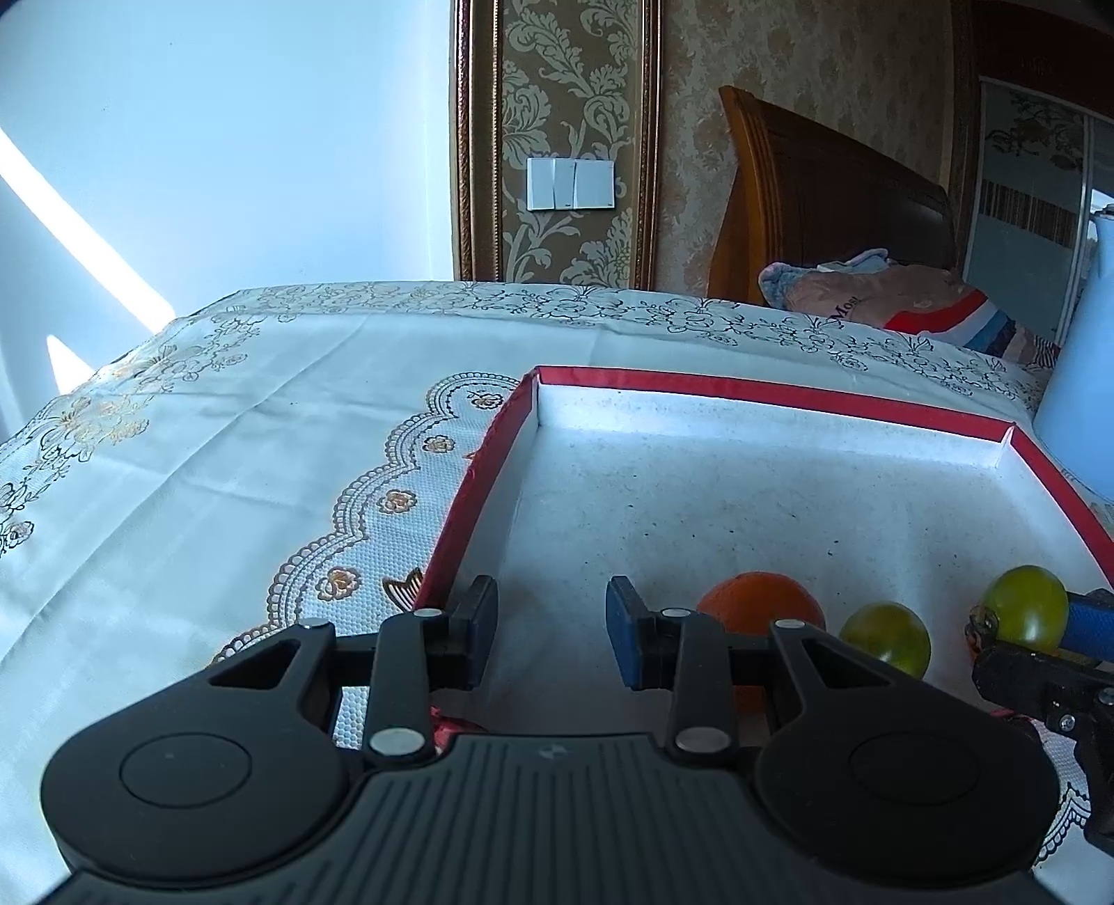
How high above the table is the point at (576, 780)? 84 mm.
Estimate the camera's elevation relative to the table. 145 mm.
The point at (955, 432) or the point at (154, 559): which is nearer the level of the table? The point at (154, 559).
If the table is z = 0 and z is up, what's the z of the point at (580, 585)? 0 mm.
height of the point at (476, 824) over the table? 86 mm.
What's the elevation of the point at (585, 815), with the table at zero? 86 mm.
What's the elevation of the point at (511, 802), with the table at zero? 85 mm.
